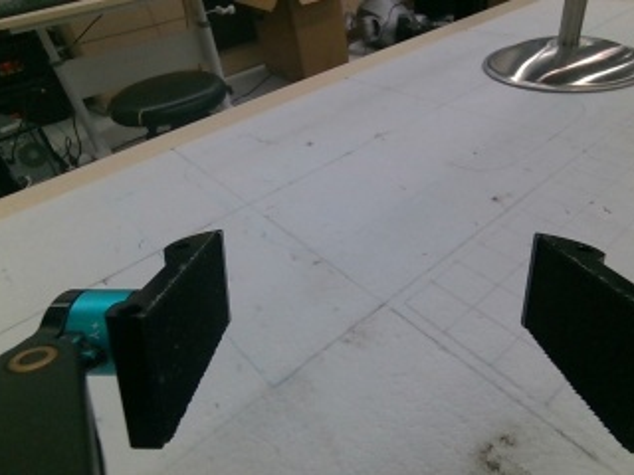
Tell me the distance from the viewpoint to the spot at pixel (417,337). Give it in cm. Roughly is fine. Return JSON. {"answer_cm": 18}
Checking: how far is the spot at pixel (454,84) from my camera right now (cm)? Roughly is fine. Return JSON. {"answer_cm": 40}
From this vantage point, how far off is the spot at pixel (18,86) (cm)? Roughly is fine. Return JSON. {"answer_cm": 211}
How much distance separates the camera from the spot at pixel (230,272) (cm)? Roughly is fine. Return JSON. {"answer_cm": 23}
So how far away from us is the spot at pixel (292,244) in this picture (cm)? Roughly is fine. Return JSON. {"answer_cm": 25}
